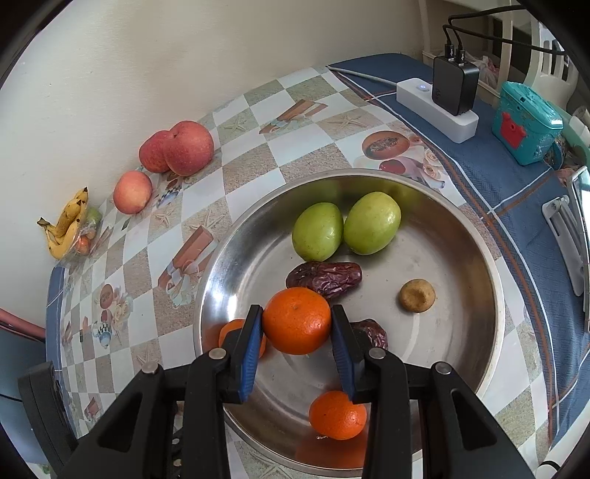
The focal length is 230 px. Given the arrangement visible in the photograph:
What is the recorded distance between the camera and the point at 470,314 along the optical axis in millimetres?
123

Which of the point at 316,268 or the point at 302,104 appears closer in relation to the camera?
the point at 316,268

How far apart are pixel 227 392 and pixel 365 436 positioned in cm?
12.6

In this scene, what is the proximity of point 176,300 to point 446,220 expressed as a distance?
264 mm

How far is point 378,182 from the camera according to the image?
166 mm

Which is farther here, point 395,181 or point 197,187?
point 197,187

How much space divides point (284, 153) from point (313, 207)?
10.0cm

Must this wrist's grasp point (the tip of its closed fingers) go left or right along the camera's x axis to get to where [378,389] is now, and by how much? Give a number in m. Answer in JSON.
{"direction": "right", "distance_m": 0.027}

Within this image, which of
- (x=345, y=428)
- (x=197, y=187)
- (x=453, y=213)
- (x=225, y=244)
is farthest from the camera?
(x=197, y=187)

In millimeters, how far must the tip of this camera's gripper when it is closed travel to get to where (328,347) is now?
53

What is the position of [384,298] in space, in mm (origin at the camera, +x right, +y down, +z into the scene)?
(69, 34, 160)

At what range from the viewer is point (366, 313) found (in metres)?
0.161

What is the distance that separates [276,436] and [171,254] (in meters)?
0.218

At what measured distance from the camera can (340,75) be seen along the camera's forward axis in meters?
0.284

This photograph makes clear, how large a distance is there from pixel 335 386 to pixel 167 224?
260 millimetres

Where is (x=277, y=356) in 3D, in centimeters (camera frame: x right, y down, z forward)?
(-1.3, 8.2, 16.8)

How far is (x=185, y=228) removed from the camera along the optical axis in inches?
9.47

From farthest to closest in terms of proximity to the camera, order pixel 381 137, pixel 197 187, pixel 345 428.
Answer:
1. pixel 197 187
2. pixel 381 137
3. pixel 345 428

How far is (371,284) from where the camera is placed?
16.7 cm

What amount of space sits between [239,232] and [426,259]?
15.4 cm

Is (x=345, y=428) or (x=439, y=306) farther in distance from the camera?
(x=439, y=306)

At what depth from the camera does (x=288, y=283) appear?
15.9cm

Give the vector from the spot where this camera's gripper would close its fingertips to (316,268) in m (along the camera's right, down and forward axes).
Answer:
(0.014, -0.026, 0.028)

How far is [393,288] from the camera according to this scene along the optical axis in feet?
0.527

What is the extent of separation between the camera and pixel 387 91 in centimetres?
24.7

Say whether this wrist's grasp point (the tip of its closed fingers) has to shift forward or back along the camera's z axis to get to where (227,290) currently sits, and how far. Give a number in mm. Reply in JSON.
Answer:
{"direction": "forward", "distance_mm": 56}

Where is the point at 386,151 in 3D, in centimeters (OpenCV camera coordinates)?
(9.2, -10.2, 19.6)
